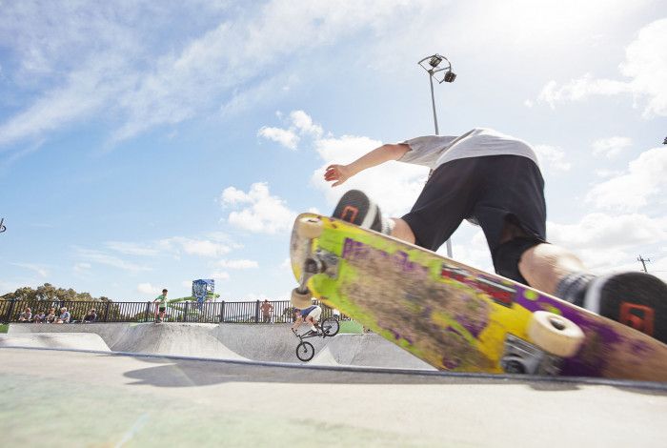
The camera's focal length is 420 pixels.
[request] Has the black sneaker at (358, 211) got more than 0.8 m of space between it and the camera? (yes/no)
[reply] Yes.
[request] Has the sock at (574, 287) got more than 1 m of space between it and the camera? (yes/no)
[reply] No.
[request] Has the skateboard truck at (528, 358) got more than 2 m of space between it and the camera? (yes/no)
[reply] No.
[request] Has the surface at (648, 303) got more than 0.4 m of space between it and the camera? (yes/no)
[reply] Yes.
